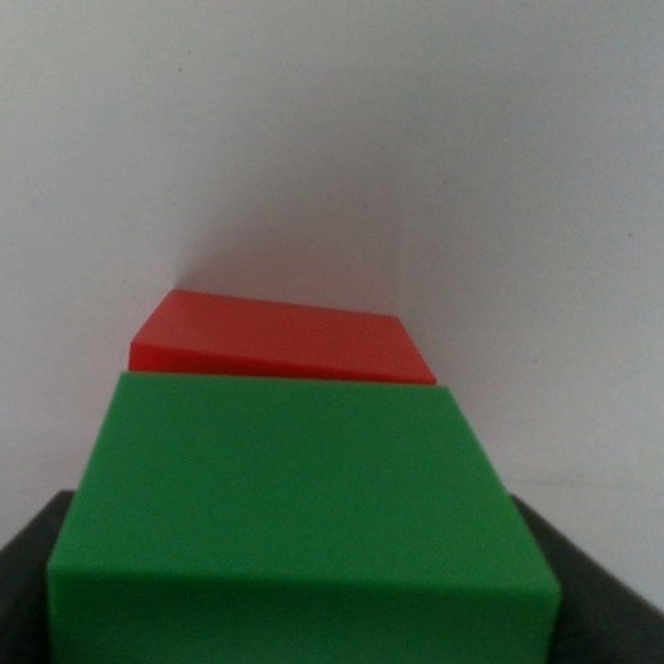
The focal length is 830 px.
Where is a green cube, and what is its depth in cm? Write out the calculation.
Position in the image: (297, 517)
Edge pixels: (67, 518), (519, 518)
Size in the image = 519 - 67 = 452 px
Real size: about 5.0 cm
Distance = focal length * real size / size in the image = 830 * 5.0 / 452 = 9.2 cm
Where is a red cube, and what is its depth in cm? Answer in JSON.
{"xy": [279, 342], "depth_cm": 13.9}
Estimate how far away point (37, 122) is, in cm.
17.3
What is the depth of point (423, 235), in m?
0.173
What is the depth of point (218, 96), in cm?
17.0
